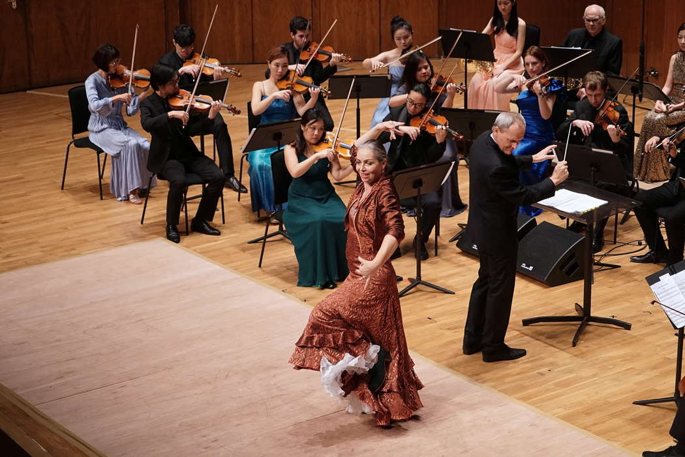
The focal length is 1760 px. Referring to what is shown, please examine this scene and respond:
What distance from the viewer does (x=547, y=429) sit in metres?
7.63

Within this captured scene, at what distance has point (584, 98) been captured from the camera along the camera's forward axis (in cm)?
1219

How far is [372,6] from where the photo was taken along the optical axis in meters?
23.9

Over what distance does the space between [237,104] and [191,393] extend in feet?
37.4

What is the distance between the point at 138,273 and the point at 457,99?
8345 mm

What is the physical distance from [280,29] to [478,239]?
15662 mm

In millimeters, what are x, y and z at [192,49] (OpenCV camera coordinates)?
(-1261, -1508, 14835)

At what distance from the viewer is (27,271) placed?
11511 millimetres

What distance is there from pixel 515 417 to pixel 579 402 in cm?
43

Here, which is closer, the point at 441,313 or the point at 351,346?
the point at 351,346

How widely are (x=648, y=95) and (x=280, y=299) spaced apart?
3.56m

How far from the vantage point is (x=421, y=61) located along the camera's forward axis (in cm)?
1250

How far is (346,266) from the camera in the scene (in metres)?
11.1

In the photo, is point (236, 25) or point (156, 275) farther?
point (236, 25)

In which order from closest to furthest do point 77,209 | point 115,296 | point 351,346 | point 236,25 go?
point 351,346, point 115,296, point 77,209, point 236,25

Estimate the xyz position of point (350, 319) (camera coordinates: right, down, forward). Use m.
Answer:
(0.03, 0.38, 7.41)

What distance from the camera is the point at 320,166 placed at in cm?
1110

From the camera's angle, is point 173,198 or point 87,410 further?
point 173,198

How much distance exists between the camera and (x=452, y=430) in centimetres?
768

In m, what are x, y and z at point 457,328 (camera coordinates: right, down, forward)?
(0.63, 0.55, 9.71)

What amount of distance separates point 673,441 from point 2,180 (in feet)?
29.2

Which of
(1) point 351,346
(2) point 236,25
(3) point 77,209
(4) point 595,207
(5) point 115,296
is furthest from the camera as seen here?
(2) point 236,25

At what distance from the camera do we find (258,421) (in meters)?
7.92
